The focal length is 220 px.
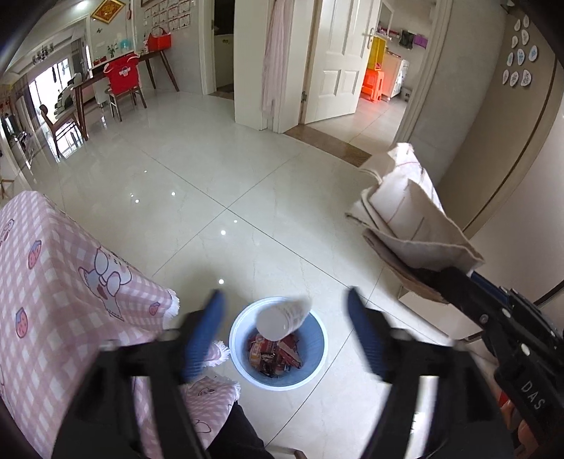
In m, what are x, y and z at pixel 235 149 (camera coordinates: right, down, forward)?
(-0.316, -0.574, 1.344)

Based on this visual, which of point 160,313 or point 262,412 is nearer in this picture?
point 160,313

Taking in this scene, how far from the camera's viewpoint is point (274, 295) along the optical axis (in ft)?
2.650

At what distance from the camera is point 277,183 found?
117.1 cm

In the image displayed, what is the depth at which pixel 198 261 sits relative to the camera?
858mm

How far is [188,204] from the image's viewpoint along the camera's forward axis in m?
1.031

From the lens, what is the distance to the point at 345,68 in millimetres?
1404

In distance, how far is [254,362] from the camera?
615 mm

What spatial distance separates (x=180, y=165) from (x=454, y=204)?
1.495 meters

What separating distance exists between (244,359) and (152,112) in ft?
8.204

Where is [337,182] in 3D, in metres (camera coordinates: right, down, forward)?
(0.318, -0.310, 1.217)

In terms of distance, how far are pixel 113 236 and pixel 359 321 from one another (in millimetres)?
1221

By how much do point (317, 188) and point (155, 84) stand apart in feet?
10.656

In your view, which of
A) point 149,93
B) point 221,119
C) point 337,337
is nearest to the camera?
point 337,337

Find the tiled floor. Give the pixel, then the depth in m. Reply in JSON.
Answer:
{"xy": [212, 197], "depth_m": 1.069}

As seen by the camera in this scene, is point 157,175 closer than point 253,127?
Yes

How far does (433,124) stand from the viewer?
2.739 ft

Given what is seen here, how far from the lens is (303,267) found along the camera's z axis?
887 mm

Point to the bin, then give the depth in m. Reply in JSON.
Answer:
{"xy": [310, 371], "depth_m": 0.468}

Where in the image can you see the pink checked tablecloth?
(53, 282)
